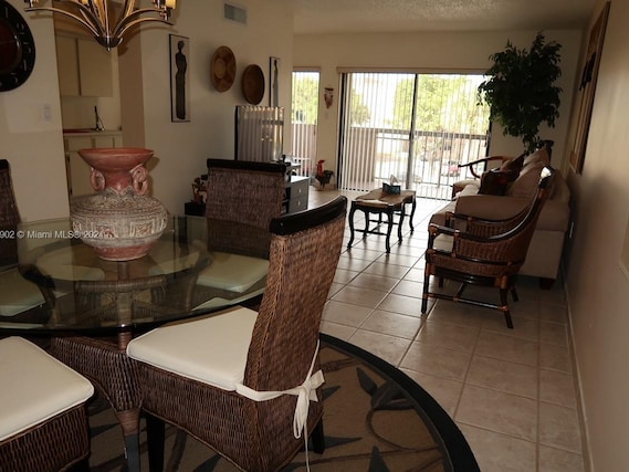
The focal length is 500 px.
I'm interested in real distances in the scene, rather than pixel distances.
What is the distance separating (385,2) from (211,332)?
15.4 feet

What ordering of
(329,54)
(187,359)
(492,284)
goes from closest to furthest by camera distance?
(187,359) < (492,284) < (329,54)

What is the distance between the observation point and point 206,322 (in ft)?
5.86

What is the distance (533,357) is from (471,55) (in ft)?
17.8

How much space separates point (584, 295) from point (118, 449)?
2437 millimetres

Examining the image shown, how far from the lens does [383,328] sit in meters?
2.99

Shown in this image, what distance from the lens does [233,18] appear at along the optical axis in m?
4.92

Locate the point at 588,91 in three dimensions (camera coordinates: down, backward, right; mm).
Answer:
(-1253, -4268, 2373)

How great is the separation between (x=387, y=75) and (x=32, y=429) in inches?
281

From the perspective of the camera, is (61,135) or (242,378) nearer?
(242,378)

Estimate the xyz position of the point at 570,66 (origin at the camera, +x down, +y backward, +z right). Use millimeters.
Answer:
(-2248, -6556, 3409)

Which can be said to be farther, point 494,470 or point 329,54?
point 329,54

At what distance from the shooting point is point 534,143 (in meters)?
6.54

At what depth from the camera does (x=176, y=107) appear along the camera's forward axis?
437 centimetres

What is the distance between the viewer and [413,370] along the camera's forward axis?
2521 mm

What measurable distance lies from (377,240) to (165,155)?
2.21 m

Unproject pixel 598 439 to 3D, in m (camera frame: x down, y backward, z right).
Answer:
(0.73, -1.78, 1.02)

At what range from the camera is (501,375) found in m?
2.52

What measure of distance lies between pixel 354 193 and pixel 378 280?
13.4 feet

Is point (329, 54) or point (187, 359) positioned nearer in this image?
point (187, 359)

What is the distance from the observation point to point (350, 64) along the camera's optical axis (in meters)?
7.63

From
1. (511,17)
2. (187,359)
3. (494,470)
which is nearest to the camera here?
(187,359)

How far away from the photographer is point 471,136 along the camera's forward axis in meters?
7.28
